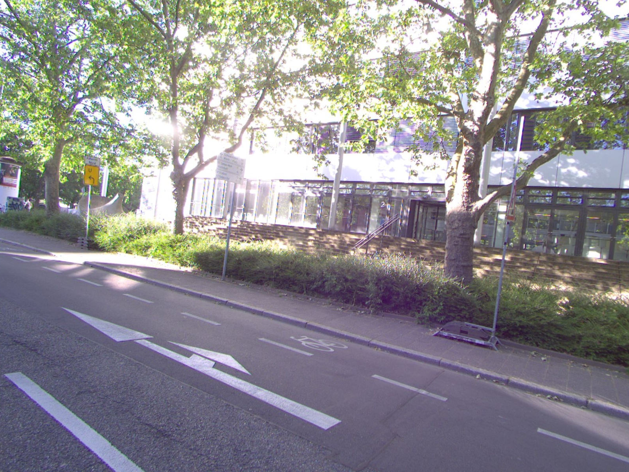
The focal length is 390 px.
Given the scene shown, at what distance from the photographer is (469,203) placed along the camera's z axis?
27.7 feet

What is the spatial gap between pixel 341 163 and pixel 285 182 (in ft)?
29.1

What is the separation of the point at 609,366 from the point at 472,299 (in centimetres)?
247

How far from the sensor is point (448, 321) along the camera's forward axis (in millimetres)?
7963

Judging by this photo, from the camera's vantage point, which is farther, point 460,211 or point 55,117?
point 55,117

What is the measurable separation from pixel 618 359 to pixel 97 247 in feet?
54.6

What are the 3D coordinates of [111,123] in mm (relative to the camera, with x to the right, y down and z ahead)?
(-10921, -5826, 21946)

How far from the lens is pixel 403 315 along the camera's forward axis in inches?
334

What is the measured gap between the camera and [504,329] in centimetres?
723

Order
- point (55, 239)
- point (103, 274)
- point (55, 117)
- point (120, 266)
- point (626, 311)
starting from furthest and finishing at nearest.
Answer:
point (55, 117)
point (55, 239)
point (120, 266)
point (103, 274)
point (626, 311)

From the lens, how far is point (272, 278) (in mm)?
10705

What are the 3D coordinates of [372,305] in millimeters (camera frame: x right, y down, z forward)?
(1344, 1527, 8776)

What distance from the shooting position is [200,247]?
13.0 meters

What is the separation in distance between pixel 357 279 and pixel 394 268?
1.01 metres

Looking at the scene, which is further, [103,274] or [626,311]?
[103,274]

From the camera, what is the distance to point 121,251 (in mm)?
14979

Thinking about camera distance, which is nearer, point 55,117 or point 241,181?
point 241,181

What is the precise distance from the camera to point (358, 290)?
9.14 metres

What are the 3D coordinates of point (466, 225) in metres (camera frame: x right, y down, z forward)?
(3.36, -0.23, 8.35)

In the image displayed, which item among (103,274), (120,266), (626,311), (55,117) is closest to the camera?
(626,311)

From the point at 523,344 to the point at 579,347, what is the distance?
895 millimetres

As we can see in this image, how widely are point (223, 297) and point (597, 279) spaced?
472 inches

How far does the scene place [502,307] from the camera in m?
7.57
